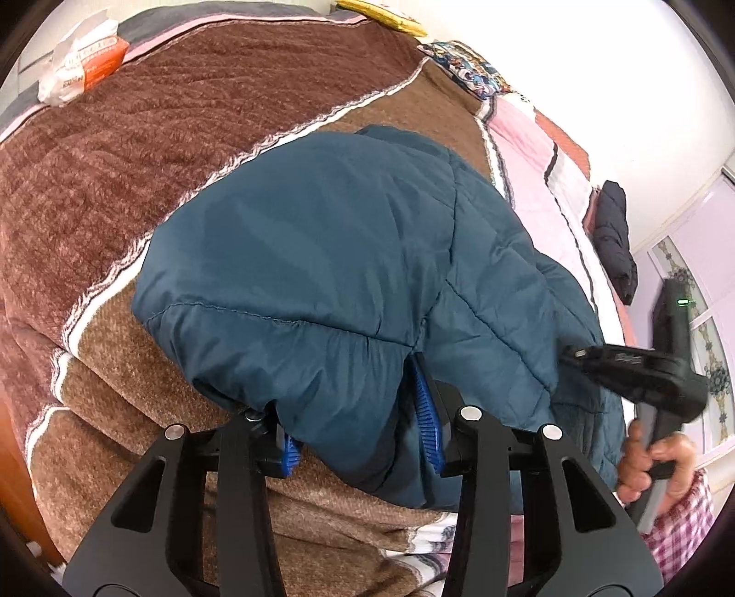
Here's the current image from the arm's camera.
Range to the spot at (x=309, y=82)? Answer: 0.335 m
Tell which is farther away: the spot at (x=543, y=144) or the spot at (x=503, y=323). Answer: the spot at (x=543, y=144)
Is the separation between the spot at (x=342, y=130) and the camera under 0.1 m? Return a boolean. Answer: false
the spot at (x=262, y=346) or the spot at (x=501, y=317) nearer to camera Answer: the spot at (x=262, y=346)
Find the distance between the spot at (x=501, y=317) and the spot at (x=309, y=82). Answer: 0.418 m
How far does the camera sit from the spot at (x=307, y=364)? Answer: 0.093 m
what is distance between the spot at (x=543, y=144) and the spot at (x=262, y=346) Answer: 1.386 m
